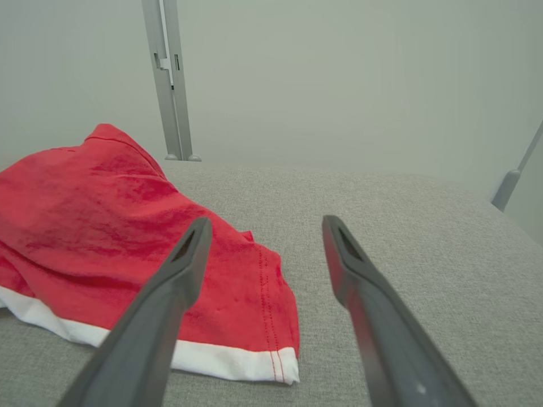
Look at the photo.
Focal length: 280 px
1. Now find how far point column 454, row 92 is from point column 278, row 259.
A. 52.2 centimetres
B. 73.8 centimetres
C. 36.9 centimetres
B. 73.8 centimetres
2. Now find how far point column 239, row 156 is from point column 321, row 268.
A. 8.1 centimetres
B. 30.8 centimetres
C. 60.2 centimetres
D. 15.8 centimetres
C. 60.2 centimetres
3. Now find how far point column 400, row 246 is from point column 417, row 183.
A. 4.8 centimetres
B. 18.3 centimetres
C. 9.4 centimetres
B. 18.3 centimetres
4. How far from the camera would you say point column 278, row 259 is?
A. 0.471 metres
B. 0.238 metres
B. 0.238 metres
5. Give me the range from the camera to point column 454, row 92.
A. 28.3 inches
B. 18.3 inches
A. 28.3 inches
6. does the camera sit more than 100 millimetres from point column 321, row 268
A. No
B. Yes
B. Yes
